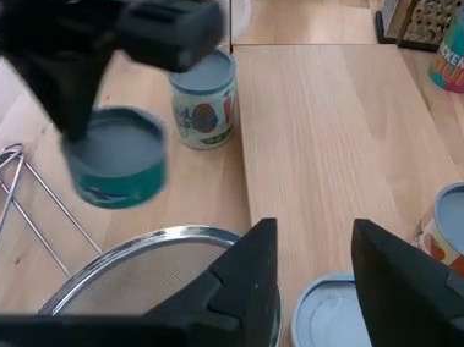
Which side of the fingers is the teal can on, and how far over? Answer in a sentence.
Answer: To be in line with the teal can, the fingertips should slide 11.1 centimetres to the left.
Is the teal can beyond where the jaws end up after a 34 centimetres advance along their pointing direction? (yes/no)
Answer: no
